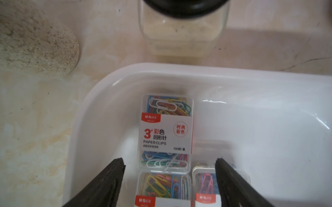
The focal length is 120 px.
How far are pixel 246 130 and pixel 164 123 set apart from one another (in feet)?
0.29

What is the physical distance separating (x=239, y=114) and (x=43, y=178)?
0.23 metres

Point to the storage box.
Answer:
(251, 86)

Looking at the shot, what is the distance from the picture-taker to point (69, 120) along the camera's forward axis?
0.14m

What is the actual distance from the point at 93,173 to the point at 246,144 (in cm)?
14.4

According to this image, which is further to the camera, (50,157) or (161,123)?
(50,157)

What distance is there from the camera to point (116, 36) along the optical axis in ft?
0.44

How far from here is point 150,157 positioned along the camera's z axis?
10.9 cm

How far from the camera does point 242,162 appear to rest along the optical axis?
12.6cm

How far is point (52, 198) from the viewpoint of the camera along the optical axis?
13.9cm

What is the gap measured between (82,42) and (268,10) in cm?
21.0

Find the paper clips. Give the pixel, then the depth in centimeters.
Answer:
(166, 133), 10.6 centimeters

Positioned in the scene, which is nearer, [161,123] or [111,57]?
[161,123]

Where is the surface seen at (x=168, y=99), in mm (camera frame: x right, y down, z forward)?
(3, -4, 108)

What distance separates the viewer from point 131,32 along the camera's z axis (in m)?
0.13

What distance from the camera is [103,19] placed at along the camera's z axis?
0.438ft

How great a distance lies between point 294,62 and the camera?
0.395 ft

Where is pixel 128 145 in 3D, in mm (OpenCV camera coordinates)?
(-41, 43, 131)
